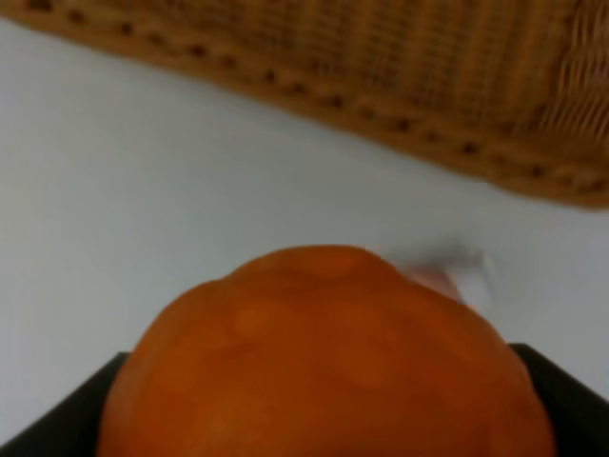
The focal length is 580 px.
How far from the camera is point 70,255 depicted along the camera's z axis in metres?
0.274

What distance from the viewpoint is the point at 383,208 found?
0.291 metres

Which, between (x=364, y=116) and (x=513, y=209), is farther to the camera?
(x=513, y=209)

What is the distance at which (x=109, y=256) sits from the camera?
276mm

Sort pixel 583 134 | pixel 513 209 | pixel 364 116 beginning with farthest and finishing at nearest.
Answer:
pixel 513 209
pixel 583 134
pixel 364 116

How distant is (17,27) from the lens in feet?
0.890

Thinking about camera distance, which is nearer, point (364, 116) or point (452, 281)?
point (364, 116)

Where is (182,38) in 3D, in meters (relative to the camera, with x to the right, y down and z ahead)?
(-0.046, -0.072, 0.218)

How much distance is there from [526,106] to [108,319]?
0.728 feet

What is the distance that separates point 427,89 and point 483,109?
0.029 metres

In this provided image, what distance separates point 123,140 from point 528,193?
7.21 inches

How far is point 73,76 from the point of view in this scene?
10.79 inches

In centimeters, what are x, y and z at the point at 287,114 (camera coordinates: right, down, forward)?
(-0.9, -5.7, 28.6)

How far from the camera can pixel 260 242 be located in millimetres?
284

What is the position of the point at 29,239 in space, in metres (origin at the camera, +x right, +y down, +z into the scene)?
(-0.128, 0.004, 0.272)

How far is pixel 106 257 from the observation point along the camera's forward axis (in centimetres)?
27.5

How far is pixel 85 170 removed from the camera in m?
0.275

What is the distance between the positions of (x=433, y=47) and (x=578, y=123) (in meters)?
0.074

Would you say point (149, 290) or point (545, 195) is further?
point (149, 290)

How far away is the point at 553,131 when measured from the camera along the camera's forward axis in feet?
0.875

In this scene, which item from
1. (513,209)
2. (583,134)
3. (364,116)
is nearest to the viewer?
(364,116)

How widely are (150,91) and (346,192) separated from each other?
106 mm

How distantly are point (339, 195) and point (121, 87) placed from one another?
116mm
